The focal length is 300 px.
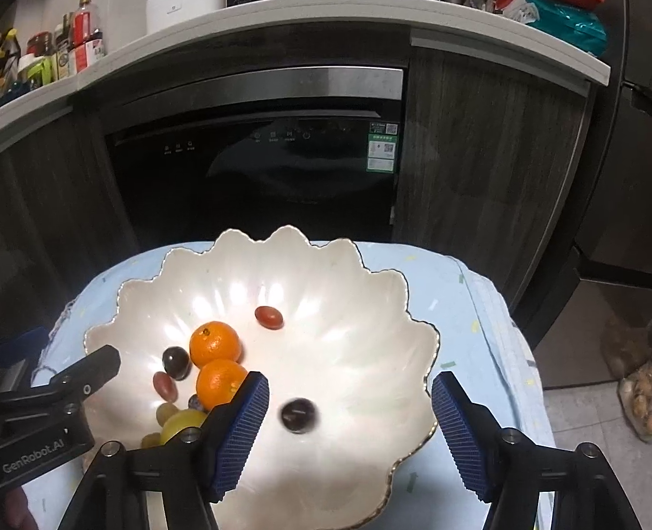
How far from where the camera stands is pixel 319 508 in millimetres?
131

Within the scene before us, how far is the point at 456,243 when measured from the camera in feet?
1.728

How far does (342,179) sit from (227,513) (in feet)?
1.546

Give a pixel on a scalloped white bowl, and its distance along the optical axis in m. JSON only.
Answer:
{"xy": [346, 310], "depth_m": 0.260}

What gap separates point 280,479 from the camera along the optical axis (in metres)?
0.164

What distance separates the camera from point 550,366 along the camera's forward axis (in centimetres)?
55.2

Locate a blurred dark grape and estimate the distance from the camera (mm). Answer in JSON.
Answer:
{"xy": [298, 415], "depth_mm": 181}

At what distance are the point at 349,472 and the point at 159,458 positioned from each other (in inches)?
5.37

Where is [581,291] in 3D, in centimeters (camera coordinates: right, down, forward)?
(46.5, 3.4, 39.3)

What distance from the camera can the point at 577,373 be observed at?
1.846 feet

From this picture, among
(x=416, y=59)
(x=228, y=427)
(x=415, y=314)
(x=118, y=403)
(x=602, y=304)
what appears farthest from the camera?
(x=602, y=304)

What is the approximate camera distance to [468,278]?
0.306m

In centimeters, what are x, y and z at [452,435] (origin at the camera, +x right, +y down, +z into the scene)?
(4.2, 5.7, 8.1)

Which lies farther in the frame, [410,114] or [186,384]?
[410,114]

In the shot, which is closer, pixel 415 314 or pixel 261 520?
pixel 261 520

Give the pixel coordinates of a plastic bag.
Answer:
(644, 406)

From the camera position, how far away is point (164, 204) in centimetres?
55.3

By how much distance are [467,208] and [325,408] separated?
1.398ft

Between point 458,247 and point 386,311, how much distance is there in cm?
37.1

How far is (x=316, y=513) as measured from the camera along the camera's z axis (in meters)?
0.125
